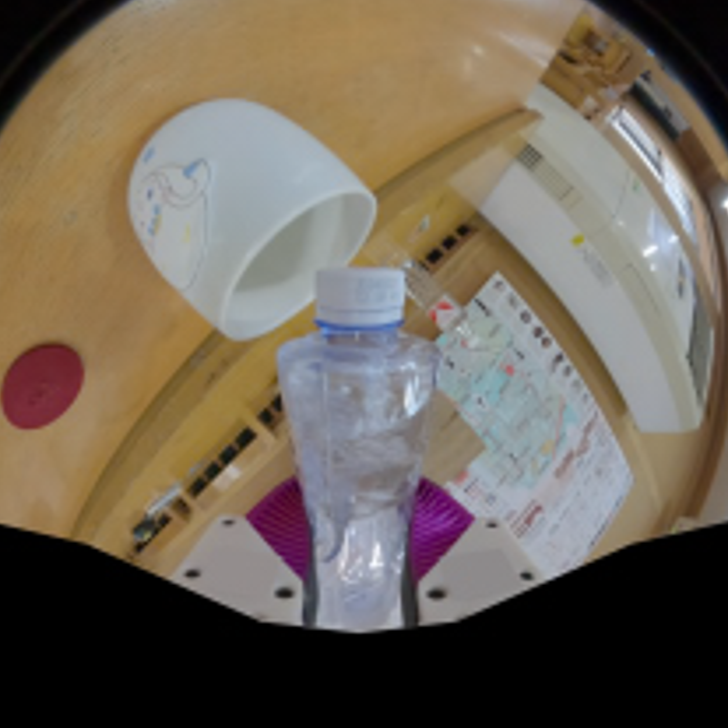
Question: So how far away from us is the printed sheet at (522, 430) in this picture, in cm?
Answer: Looks like 84.4cm.

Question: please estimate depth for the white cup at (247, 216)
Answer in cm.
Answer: 7.8cm from the camera.

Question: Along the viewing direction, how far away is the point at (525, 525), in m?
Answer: 0.830m or so.

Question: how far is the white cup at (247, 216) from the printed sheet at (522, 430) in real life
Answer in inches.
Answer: Looks like 37.8in.

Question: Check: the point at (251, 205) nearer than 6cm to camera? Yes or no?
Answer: no

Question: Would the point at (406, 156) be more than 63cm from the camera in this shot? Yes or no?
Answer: no

